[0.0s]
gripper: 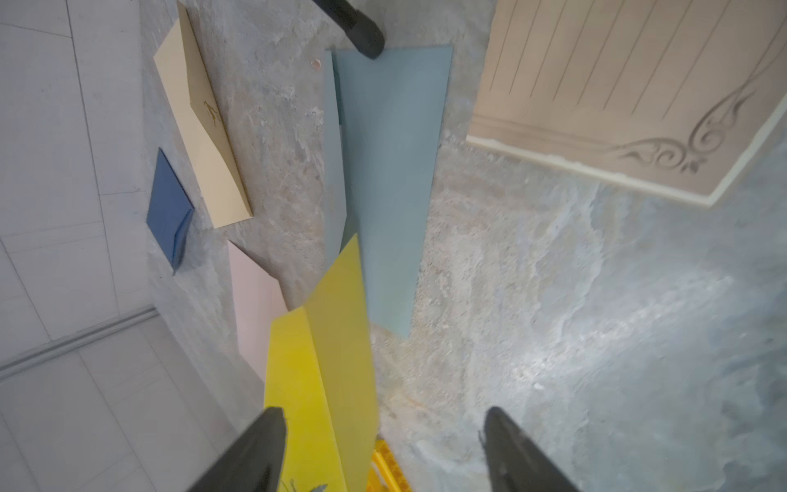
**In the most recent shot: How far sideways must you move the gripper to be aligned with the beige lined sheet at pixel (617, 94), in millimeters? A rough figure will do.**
right: 119

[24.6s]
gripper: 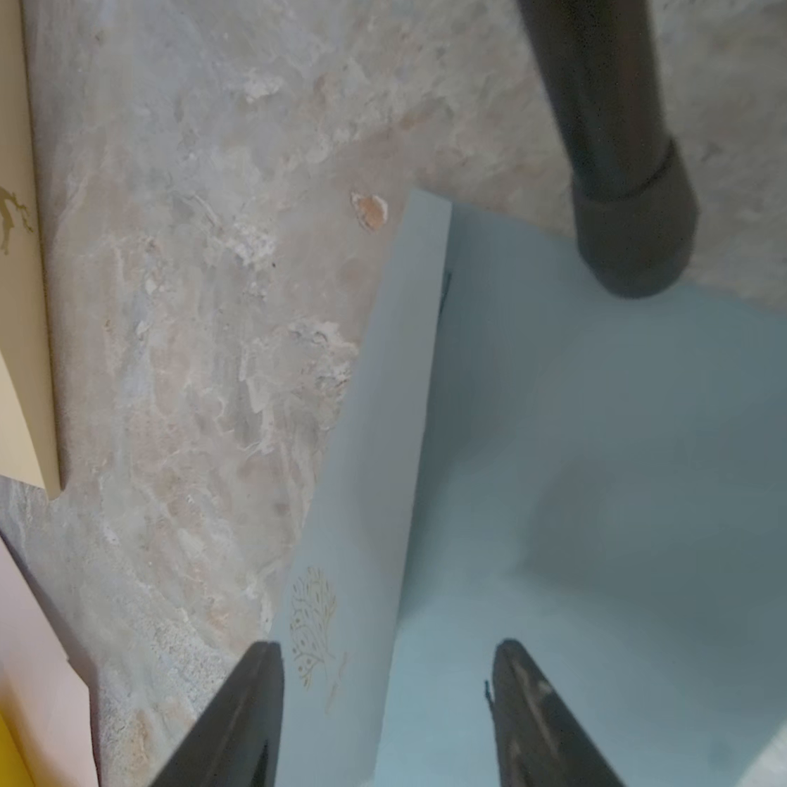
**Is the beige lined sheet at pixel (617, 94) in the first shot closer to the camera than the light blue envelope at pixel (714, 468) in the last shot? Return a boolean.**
false

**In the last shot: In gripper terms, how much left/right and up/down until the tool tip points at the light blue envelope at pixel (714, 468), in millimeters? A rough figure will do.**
right: 64, up: 35

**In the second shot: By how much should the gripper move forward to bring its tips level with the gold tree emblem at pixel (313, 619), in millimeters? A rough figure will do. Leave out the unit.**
37

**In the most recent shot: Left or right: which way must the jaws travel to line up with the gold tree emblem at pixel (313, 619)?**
left

